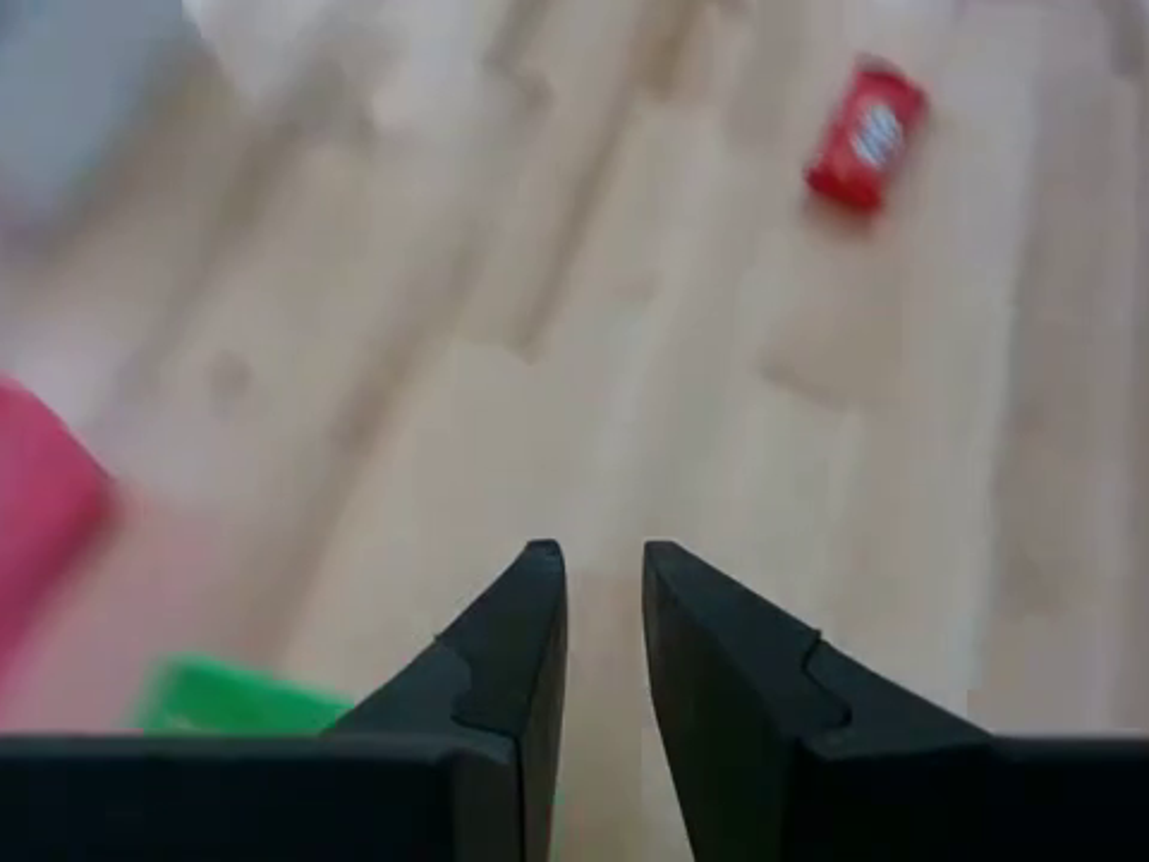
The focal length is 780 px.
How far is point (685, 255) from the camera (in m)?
0.335
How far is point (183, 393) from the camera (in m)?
0.330
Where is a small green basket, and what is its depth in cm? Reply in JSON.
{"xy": [216, 697], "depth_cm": 22.0}
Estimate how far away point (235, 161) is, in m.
0.388
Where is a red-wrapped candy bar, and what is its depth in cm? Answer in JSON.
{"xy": [879, 111], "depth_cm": 34.2}
